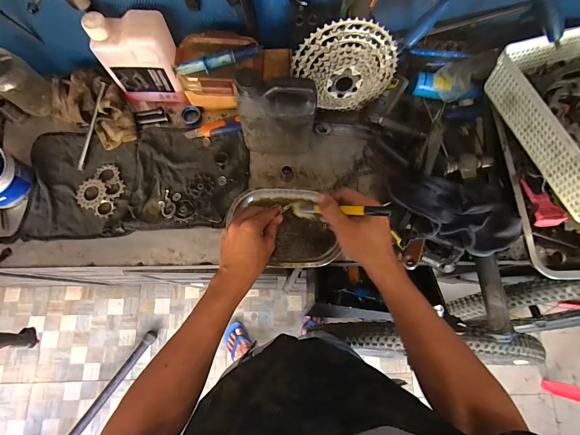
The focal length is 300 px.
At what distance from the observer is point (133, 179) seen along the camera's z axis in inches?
23.68

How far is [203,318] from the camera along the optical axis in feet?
1.314

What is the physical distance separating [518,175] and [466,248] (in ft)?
0.541

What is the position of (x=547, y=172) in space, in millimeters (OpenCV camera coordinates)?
(431, -75, 507)

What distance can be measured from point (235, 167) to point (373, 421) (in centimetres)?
48.6

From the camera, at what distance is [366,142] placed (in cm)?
64.1

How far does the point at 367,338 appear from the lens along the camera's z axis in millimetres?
764

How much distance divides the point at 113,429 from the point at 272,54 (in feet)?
2.061

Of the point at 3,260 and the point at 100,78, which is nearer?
the point at 3,260

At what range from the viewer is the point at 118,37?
49.8 cm

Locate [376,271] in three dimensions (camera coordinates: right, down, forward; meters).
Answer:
(0.116, 0.072, 0.406)

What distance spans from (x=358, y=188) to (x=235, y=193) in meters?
0.248

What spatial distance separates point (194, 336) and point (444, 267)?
1.429 feet

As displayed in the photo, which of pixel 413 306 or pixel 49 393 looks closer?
pixel 413 306

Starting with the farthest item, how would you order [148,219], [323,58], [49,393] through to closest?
[49,393] > [148,219] > [323,58]

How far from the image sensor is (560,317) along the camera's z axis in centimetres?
103.4

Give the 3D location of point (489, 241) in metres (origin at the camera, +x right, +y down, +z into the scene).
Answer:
(0.355, 0.043, 0.539)

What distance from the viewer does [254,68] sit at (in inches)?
20.49

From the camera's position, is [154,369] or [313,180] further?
[313,180]

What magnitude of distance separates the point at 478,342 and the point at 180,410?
652 mm

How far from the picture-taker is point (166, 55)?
20.41 inches

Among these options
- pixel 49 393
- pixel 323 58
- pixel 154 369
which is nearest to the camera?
pixel 154 369

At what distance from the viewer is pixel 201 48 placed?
53.0 centimetres
